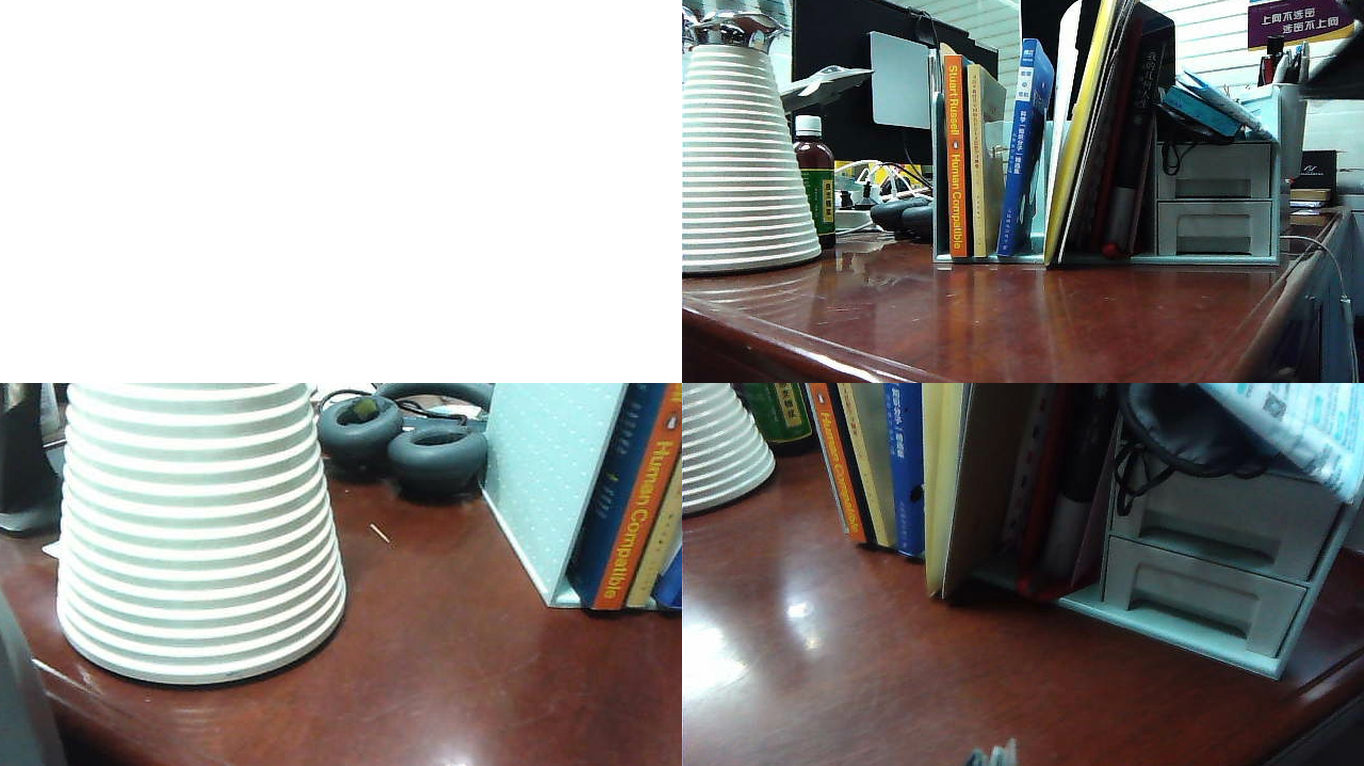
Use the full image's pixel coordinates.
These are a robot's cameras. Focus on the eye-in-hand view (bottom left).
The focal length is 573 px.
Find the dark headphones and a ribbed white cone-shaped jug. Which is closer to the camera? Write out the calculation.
Dark headphones: pixel (408, 435), depth ≈ 50.2 cm
Ribbed white cone-shaped jug: pixel (193, 482), depth ≈ 26.2 cm
Depths: 26.2 < 50.2
Closer to the camera: ribbed white cone-shaped jug
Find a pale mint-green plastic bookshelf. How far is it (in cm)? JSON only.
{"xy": [559, 444], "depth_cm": 37.2}
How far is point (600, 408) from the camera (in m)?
0.32
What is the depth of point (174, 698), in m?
0.29
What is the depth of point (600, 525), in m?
0.35
